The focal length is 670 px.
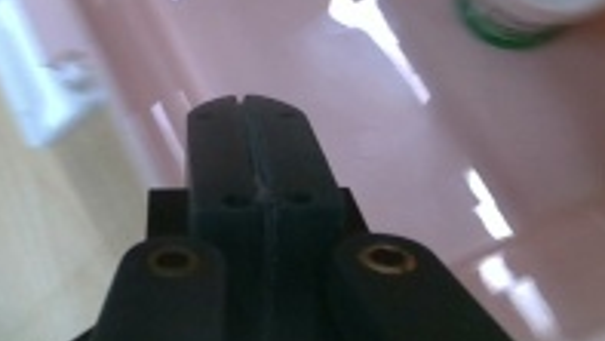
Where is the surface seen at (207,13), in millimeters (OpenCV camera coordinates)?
(-38, -62, 258)

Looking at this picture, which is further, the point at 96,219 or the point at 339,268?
the point at 96,219

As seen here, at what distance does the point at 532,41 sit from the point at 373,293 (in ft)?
0.634

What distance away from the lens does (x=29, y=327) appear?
255mm

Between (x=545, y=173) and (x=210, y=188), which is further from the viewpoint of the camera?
(x=545, y=173)

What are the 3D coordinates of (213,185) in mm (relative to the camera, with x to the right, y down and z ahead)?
(-12, 2, 89)

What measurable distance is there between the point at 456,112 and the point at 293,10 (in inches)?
2.78

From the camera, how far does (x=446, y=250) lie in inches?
9.89

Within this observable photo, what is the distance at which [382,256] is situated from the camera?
0.081 m

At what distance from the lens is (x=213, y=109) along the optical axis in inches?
4.94

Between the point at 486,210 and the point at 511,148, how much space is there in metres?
0.023

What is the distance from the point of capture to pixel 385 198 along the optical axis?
9.95 inches

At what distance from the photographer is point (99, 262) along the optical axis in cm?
25.6

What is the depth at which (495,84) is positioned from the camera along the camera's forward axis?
25.4 cm

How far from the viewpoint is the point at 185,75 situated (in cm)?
25.7

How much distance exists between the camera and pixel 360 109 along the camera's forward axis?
255 millimetres

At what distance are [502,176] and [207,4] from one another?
0.413 feet

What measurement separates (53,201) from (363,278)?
0.695ft

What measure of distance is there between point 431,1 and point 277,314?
0.194m

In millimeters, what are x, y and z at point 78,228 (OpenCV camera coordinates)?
(-89, 24, 257)
